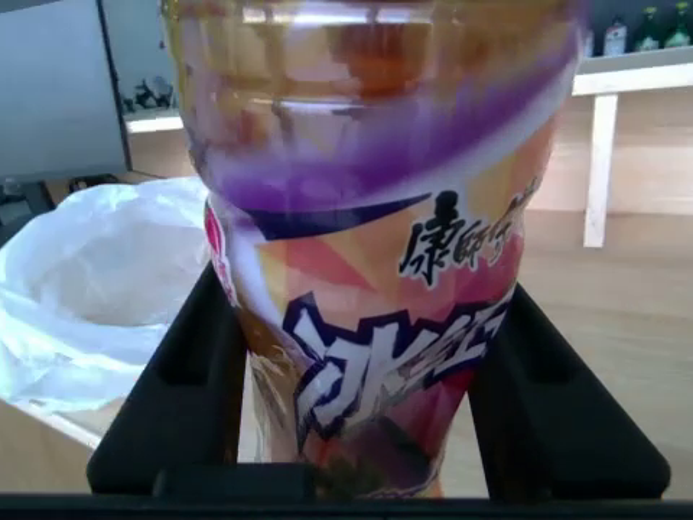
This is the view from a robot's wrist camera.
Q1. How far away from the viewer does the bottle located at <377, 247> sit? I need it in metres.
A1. 0.07 metres

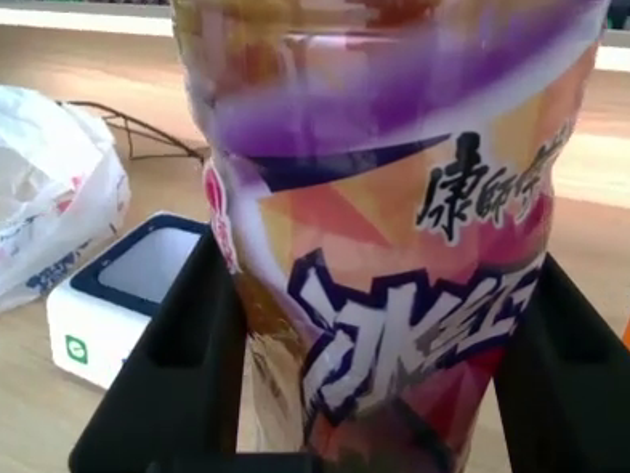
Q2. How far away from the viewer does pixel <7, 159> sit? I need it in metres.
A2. 0.56 metres

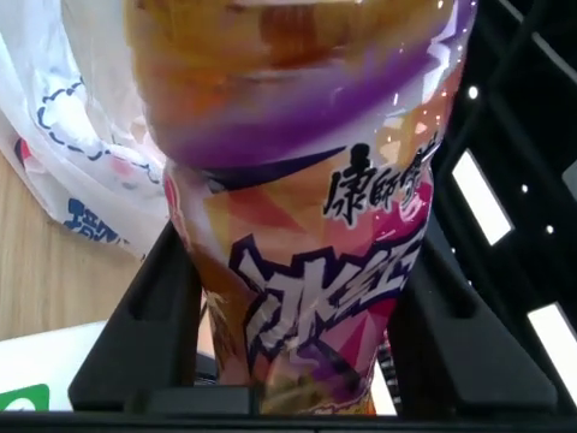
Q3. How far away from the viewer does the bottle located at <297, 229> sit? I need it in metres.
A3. 0.07 metres

